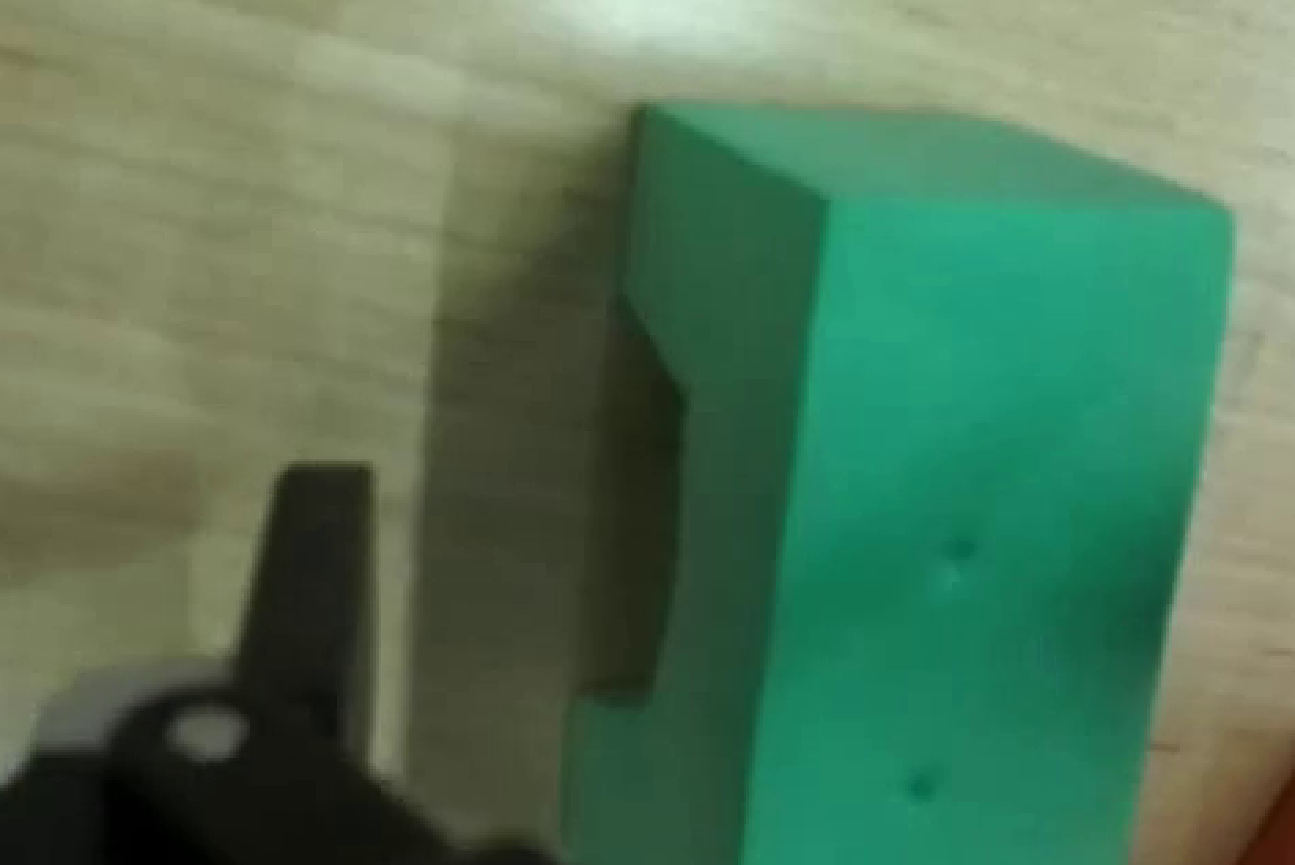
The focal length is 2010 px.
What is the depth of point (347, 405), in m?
0.178
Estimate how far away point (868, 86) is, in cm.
18.5
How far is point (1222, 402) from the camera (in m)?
0.209
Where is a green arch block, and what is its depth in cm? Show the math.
Pixel: (983, 536)
Opposite edges: (672, 551), (1169, 608)
Apparent size = √((1169 - 672)² + (608 - 551)²) = 500 px
Physical size ≈ 3.9 cm
Depth = focal length · physical size / apparent size = 2010 · 3.9 / 500 = 15.7 cm
